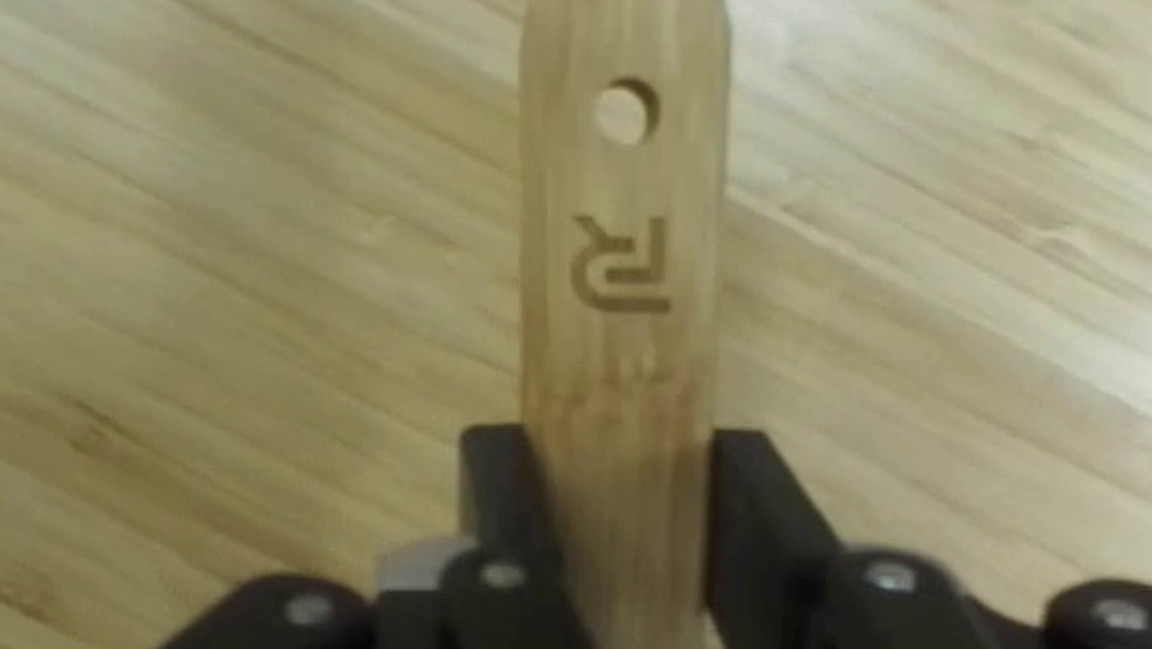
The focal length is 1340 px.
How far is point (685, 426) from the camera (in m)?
0.160
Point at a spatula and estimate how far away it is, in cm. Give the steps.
Pixel: (621, 316)
Endpoints: (521, 345), (715, 350)
Apparent size = sqrt((715 - 521)^2 + (350 - 345)^2) = 194 px
Physical size ≈ 2.3 cm
Distance from the camera = focal length * physical size / apparent size = 1340 * 2.3 / 194 = 15.9 cm
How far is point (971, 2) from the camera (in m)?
0.227
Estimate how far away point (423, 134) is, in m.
0.231
